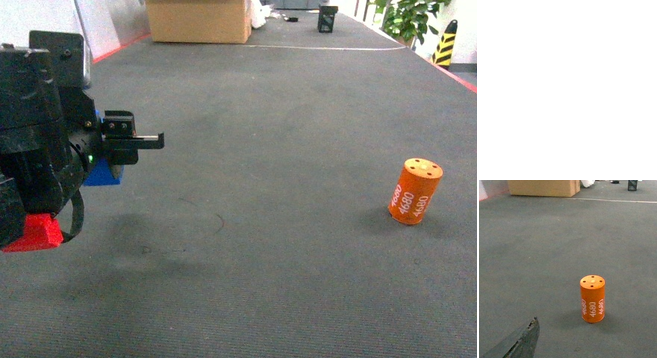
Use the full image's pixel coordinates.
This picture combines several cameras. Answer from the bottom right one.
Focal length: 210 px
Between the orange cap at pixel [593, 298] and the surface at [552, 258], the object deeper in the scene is the surface at [552, 258].
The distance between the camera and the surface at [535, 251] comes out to 71.2 cm.
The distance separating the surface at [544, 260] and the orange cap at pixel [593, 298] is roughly 31.6 cm.
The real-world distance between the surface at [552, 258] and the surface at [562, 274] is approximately 10.9 cm.
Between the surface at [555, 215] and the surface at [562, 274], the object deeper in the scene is the surface at [555, 215].
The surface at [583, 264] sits 61.3 cm from the camera.
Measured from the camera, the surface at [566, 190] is 147.1 cm away.
